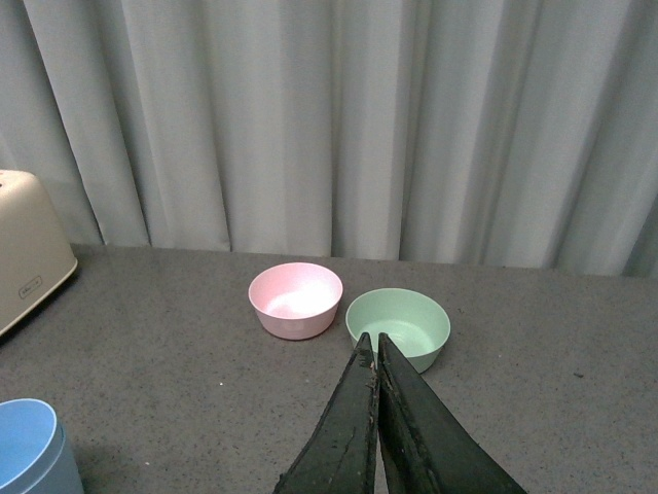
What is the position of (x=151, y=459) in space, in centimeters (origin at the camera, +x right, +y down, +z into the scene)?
(-16.4, 19.1, 37.3)

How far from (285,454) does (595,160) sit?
1.899 feet

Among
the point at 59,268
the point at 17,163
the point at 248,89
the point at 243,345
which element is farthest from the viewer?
the point at 17,163

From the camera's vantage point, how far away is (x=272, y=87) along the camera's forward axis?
536 millimetres

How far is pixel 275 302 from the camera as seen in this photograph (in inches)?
21.98

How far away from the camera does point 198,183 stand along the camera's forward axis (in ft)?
2.031

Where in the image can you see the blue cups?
(37, 448)

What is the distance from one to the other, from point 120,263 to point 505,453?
0.597m

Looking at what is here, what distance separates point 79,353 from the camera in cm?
48.9

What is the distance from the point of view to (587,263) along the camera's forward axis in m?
0.668

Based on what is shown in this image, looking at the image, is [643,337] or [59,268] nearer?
[643,337]

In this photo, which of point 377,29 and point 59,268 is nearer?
point 377,29

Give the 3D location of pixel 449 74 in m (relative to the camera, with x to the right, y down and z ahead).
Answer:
(0.160, -0.237, 0.544)

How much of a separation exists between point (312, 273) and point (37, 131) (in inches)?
17.89

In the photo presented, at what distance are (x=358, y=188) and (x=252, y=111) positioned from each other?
0.619 feet

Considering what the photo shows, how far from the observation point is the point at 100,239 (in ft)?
2.339

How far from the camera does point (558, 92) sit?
1.765 feet

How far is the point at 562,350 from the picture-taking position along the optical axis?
489 mm
